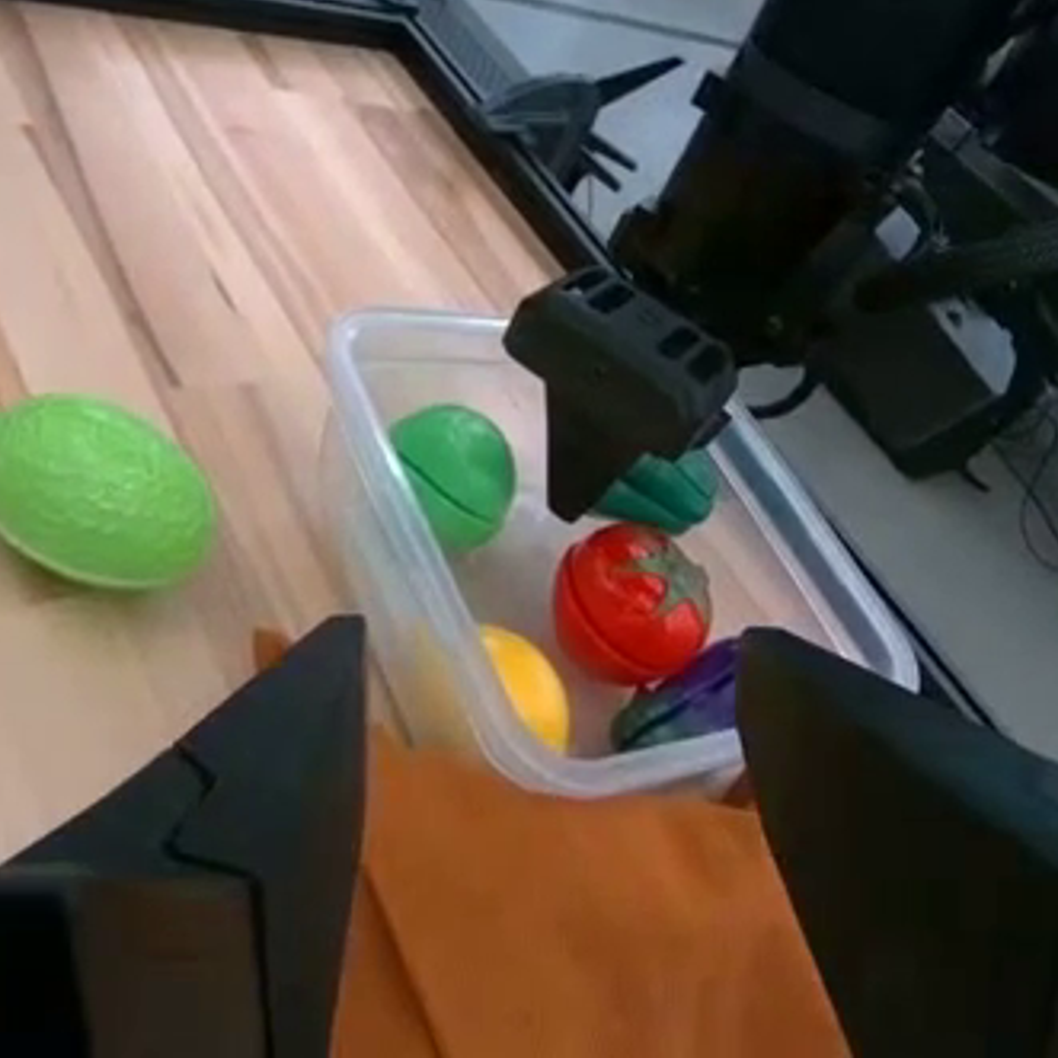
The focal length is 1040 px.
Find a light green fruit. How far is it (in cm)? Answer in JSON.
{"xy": [84, 490], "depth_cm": 28.6}
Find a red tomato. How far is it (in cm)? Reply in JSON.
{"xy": [631, 599], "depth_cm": 33.6}
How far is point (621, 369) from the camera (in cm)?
25.9
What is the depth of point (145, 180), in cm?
44.7
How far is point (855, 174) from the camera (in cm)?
26.1
